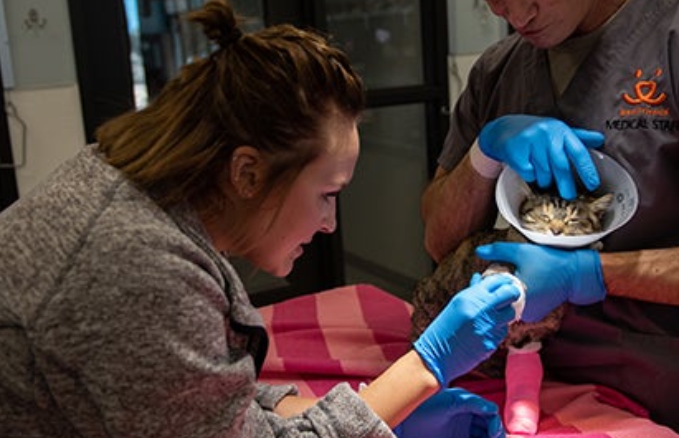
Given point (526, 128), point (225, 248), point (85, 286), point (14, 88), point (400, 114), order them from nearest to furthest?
1. point (85, 286)
2. point (225, 248)
3. point (526, 128)
4. point (14, 88)
5. point (400, 114)

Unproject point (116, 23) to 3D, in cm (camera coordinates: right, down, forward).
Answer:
(-80, -70, 279)

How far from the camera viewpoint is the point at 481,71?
4.96ft

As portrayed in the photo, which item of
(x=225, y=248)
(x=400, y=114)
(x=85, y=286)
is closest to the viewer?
(x=85, y=286)

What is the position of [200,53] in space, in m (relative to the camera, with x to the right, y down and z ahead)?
(-0.53, -0.64, 2.98)

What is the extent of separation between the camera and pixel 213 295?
35.2 inches

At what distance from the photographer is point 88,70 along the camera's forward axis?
2708 millimetres

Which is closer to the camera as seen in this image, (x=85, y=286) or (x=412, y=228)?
(x=85, y=286)

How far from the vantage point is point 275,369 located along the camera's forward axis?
1.51 meters

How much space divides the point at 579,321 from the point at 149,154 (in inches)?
30.5

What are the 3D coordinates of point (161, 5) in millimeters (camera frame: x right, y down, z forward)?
(-661, -795, 2883)

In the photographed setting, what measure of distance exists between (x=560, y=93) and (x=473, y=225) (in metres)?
0.29

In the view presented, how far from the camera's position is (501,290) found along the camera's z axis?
1.08 metres

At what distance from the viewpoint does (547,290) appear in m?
1.16

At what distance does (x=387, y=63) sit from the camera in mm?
3374

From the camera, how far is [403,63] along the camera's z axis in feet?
11.1

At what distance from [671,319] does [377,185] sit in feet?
7.89

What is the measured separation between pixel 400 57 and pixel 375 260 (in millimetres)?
961

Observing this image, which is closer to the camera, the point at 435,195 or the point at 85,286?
the point at 85,286

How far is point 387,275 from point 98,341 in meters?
2.91

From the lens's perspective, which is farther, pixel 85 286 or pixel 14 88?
pixel 14 88

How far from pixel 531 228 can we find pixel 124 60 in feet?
6.77

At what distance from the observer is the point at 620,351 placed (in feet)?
4.09
